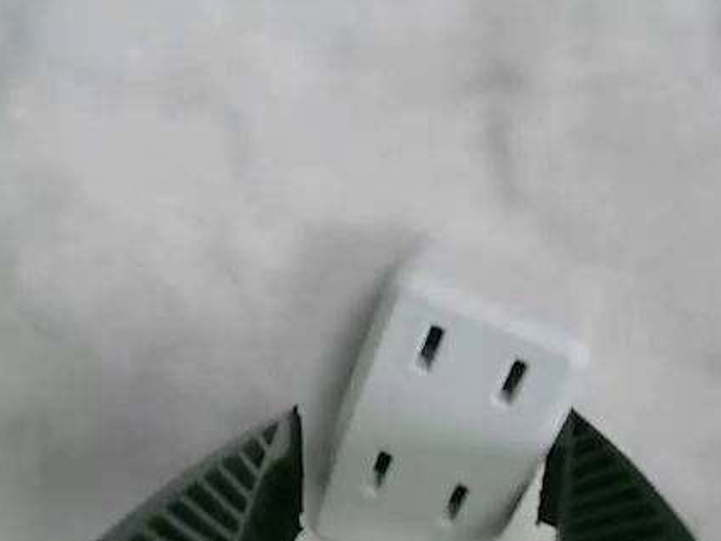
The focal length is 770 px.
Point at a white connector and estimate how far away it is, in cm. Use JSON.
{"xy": [458, 400], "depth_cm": 11.2}
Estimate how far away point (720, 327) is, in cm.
11.6
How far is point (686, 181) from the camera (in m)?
0.11
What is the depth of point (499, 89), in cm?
10.0
